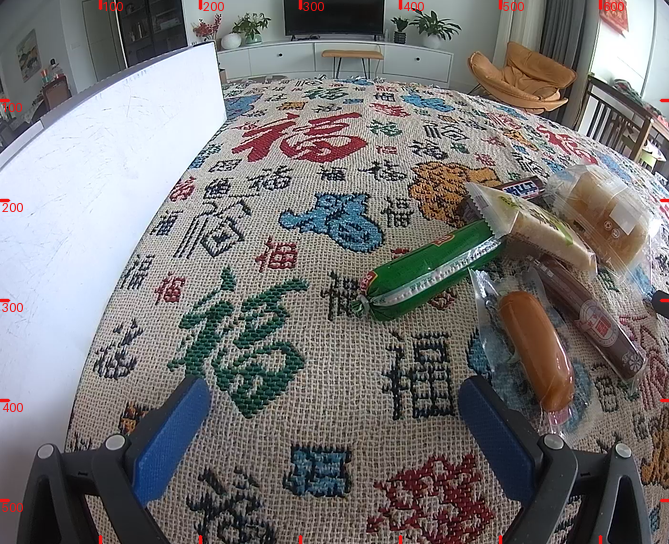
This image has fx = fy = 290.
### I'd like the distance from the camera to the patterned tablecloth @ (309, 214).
About 17.9cm.

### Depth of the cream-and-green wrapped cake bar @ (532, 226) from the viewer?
About 13.1cm.

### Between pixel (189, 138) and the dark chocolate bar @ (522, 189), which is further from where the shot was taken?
Pixel (189, 138).

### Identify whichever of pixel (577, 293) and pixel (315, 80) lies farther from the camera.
Pixel (315, 80).

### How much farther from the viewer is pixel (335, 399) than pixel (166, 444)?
About 4.3cm.

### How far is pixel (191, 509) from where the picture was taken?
About 7.5cm.

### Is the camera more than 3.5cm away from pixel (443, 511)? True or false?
True.

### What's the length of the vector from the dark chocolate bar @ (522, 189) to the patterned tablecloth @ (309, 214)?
About 14.7cm.

